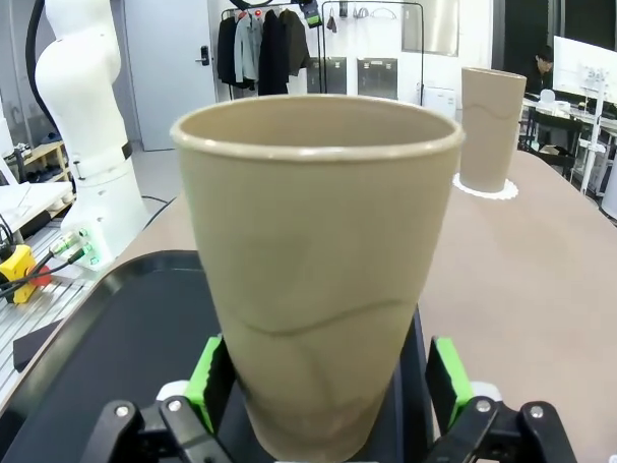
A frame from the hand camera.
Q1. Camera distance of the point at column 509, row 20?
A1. approx. 308.3 centimeters

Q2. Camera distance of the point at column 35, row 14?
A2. approx. 40.6 centimeters

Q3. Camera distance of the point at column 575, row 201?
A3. approx. 42.1 centimeters

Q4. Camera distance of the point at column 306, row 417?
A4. approx. 11.2 centimeters

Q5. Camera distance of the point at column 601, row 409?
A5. approx. 15.9 centimeters

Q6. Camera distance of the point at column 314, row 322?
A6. approx. 8.4 centimeters

